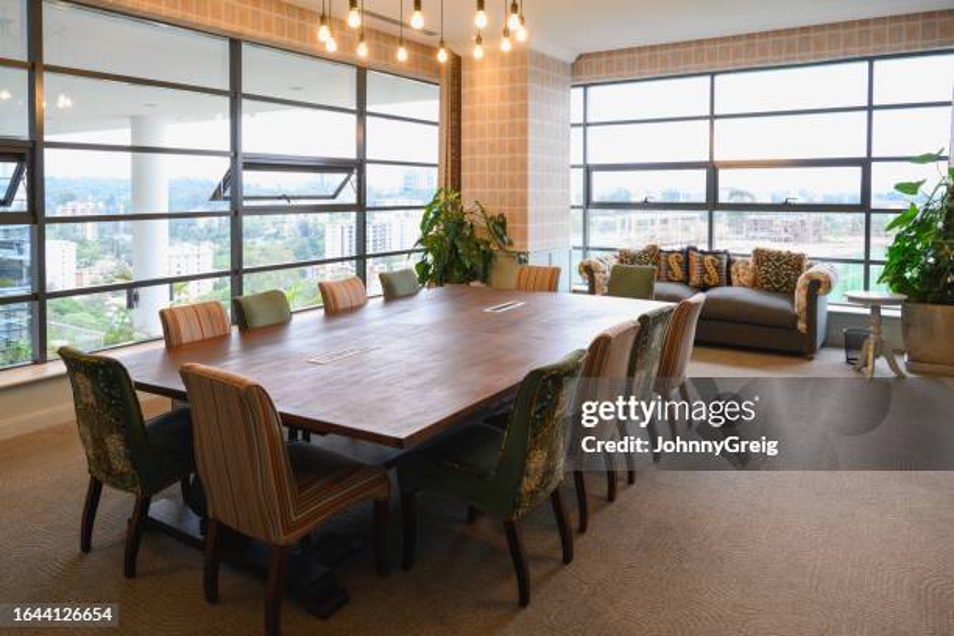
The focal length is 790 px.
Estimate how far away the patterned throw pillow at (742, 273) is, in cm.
742.2
